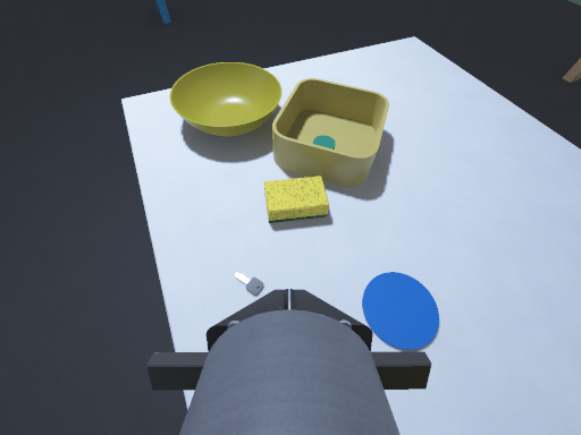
### whats closer to the camera the coaster located at x=401, y=310 or the bin located at x=333, y=119
[A] the coaster [B] the bin
[A] the coaster

### What's the distance from my viewpoint to the cylinder located at x=325, y=142?
[A] 17.5 inches [B] 7.3 inches [C] 27.1 inches [D] 11.3 inches
[A] 17.5 inches

### What's the distance to the bowl located at x=226, y=97 from the camera position?
[A] 86.4 inches [B] 20.9 inches [C] 175.8 inches [D] 42.5 inches
[B] 20.9 inches

